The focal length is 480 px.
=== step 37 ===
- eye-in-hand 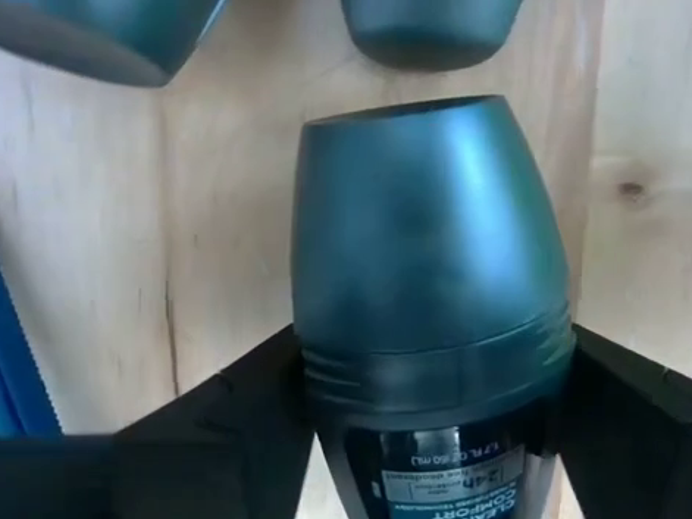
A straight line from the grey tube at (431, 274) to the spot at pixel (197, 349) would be 67 millimeters long.
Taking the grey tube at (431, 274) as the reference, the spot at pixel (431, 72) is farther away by 23 millimeters.
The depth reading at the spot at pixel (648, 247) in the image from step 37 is 96 millimeters.
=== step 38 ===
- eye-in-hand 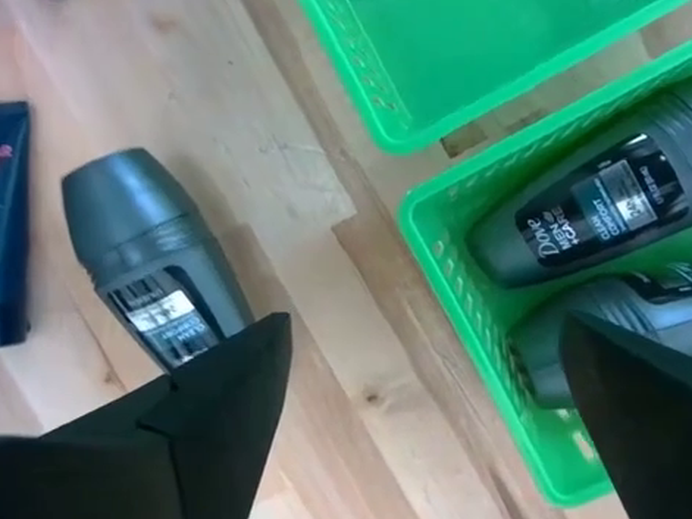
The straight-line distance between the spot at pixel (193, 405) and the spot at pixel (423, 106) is 152 millimeters.
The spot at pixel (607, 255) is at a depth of 161 millimeters.
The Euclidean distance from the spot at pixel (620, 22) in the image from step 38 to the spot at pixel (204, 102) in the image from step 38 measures 155 millimeters.
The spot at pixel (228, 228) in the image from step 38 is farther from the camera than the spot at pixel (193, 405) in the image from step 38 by 141 millimeters.
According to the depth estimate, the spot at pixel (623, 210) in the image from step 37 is 95 millimeters from the camera.
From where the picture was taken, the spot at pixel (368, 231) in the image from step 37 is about 69 millimeters away.
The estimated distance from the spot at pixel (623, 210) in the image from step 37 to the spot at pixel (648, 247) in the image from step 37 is 10 millimeters.
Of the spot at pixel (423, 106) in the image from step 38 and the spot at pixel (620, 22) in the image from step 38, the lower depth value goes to the spot at pixel (620, 22) in the image from step 38.
